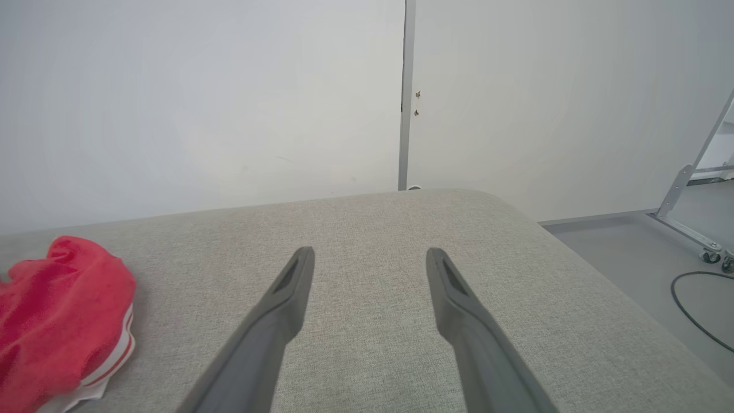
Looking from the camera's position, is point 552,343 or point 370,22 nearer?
point 552,343

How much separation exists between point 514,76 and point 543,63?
78 millimetres

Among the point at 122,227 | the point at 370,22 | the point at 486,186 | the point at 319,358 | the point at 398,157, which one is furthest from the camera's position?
the point at 486,186

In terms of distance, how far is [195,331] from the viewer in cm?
22.2

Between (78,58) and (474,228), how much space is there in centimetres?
64.8

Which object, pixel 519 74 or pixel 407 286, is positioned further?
pixel 519 74

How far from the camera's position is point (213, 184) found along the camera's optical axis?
0.566m

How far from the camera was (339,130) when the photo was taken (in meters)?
0.568

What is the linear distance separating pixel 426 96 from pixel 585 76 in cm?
41.9

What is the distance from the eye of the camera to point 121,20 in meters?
0.417

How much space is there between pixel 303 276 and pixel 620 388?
0.230 meters

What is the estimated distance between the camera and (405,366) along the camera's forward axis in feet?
0.654

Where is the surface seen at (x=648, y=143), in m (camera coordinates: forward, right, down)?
(0.829, 0.850, -0.186)

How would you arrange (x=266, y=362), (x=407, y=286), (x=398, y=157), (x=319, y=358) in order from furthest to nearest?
(x=398, y=157), (x=407, y=286), (x=319, y=358), (x=266, y=362)

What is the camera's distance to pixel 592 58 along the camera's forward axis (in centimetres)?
67.5

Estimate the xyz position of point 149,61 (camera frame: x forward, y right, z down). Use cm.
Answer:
(45.1, -35.3, -23.4)

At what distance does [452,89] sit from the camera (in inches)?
25.14

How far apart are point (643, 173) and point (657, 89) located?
26.5cm

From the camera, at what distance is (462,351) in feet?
0.241

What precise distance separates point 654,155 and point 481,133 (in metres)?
0.631

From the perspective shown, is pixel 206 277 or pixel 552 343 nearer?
pixel 552 343

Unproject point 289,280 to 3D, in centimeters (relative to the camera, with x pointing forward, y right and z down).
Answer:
(9.1, -2.4, 2.4)

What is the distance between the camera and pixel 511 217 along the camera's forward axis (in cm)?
39.0
